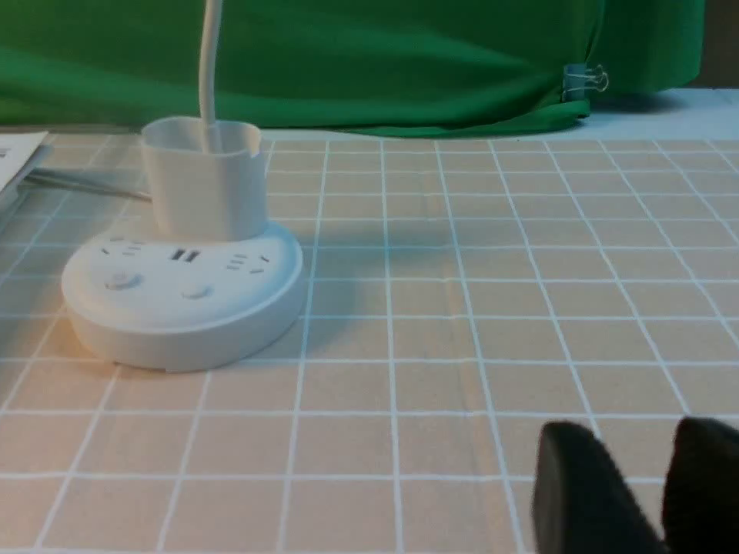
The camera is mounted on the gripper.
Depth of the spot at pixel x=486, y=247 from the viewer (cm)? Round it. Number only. 47
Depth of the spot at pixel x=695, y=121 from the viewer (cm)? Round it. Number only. 66
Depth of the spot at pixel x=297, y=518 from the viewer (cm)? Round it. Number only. 29
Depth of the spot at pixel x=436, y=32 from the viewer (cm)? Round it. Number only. 60
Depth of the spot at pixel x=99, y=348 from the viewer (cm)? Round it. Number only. 37
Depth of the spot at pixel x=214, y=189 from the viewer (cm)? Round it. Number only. 40
